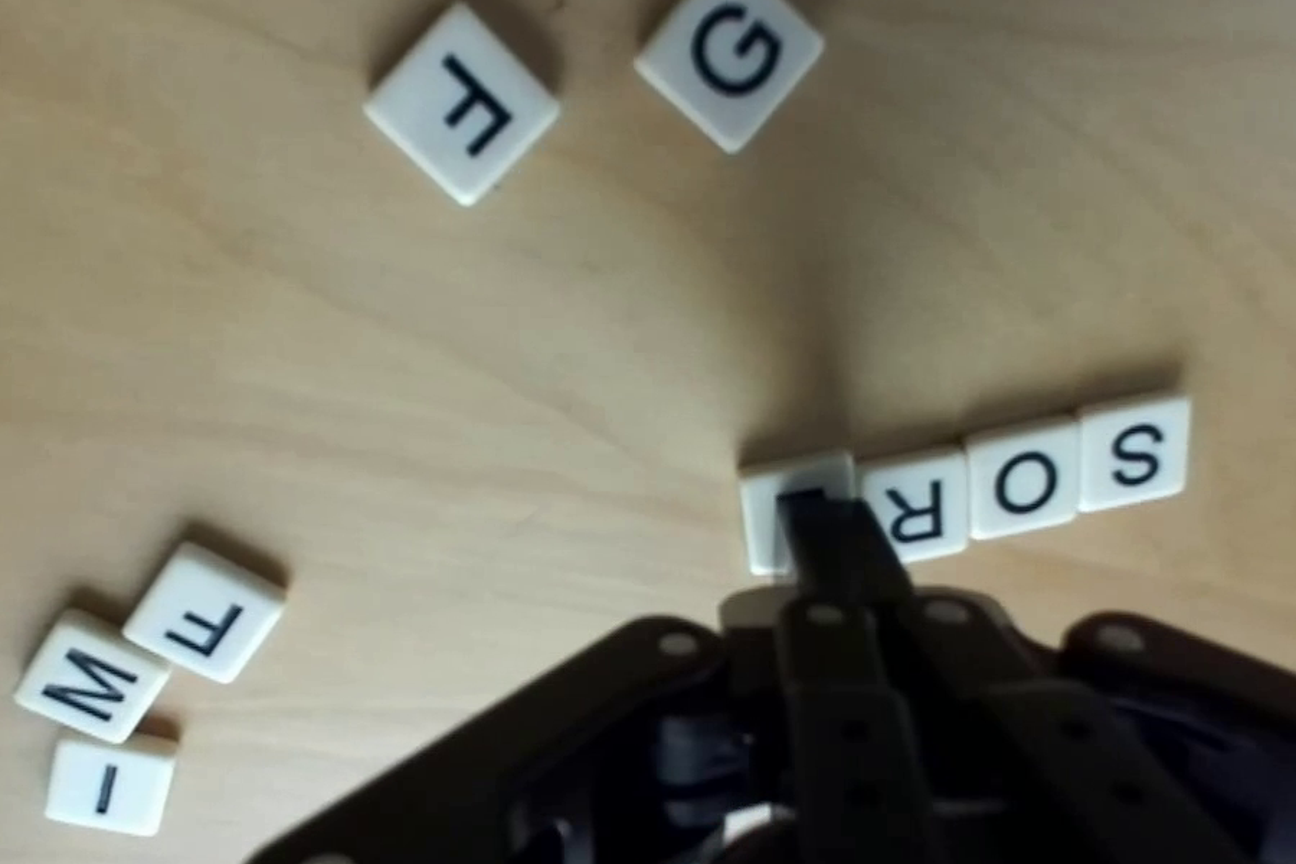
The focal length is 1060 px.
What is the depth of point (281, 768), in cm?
18.5
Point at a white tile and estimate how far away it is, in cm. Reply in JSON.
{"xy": [732, 49], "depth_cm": 13.8}
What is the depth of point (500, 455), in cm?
16.4
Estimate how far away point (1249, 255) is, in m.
0.164
